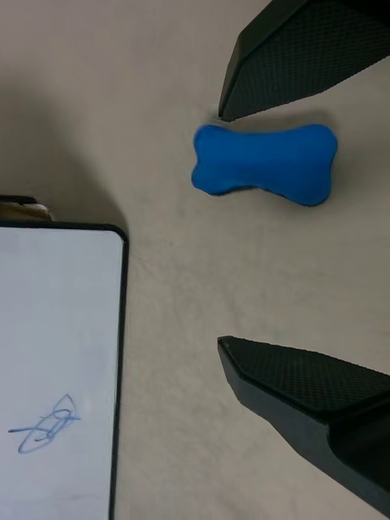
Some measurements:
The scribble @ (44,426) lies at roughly 20.3 cm from the camera.
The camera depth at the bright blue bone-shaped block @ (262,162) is 16.5 cm.
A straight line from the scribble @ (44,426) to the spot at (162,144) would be 19.3 cm long.
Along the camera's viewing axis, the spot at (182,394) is 21.0 cm out.
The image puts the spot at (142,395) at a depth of 22.5 cm.
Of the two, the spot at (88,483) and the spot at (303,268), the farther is the spot at (88,483).
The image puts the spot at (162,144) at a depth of 20.0 cm.
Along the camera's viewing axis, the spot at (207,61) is 18.1 cm out.
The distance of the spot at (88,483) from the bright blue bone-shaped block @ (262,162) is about 24.4 cm.
